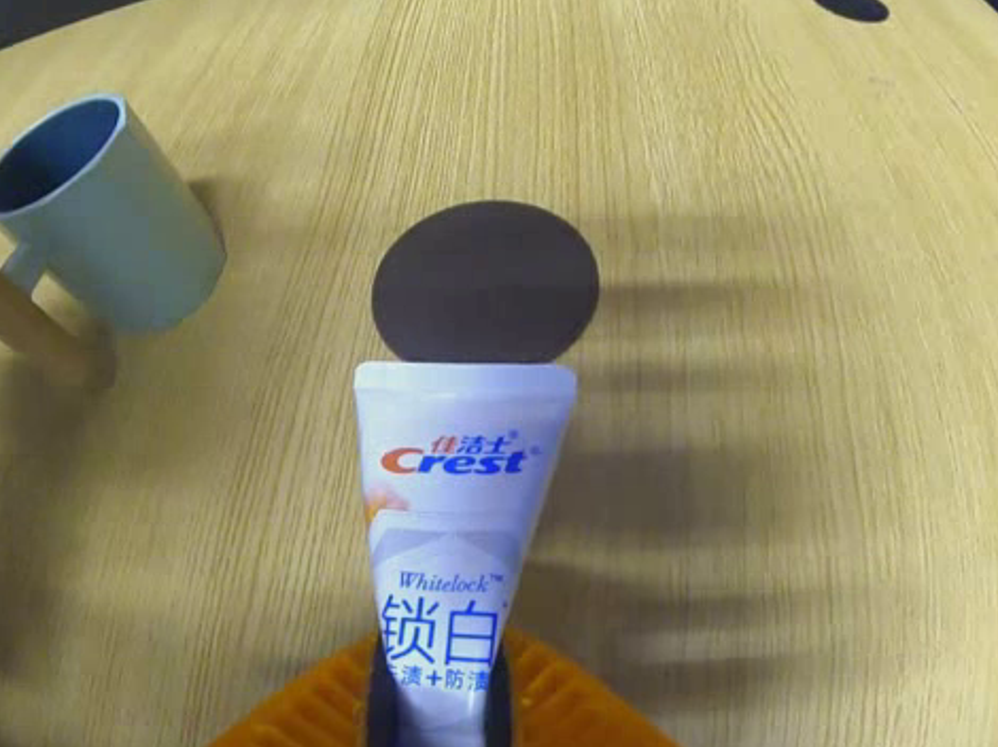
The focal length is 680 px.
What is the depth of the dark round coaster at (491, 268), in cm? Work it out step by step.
Physical size ≈ 7.8 cm
Edges: (374, 282), (597, 282)
Apparent size = 597 - 374 = 223 px
Depth = focal length × physical size / apparent size = 680 × 7.8 / 223 = 23.8 cm
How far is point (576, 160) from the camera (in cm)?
25.8
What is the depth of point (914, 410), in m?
0.175
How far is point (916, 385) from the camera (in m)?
0.179
